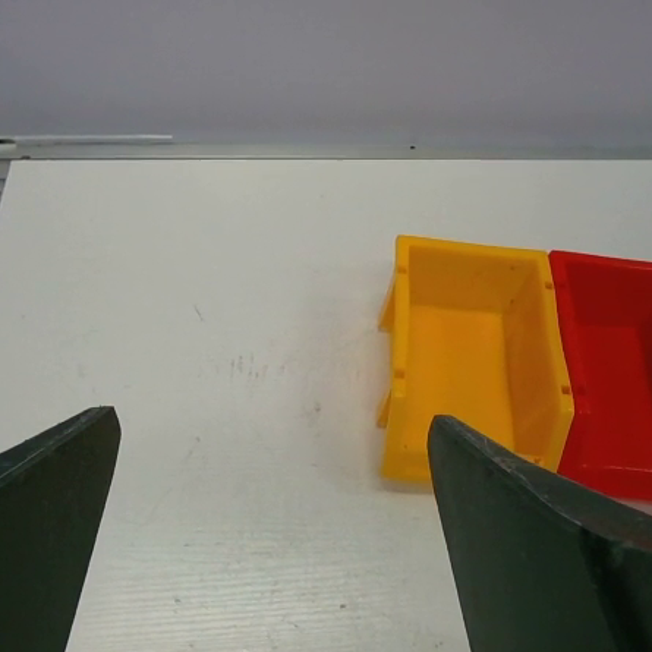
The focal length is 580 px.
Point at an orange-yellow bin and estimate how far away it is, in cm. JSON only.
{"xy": [471, 308], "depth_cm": 49.6}
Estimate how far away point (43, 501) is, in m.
0.107
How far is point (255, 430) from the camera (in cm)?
44.7
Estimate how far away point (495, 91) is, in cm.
58.5
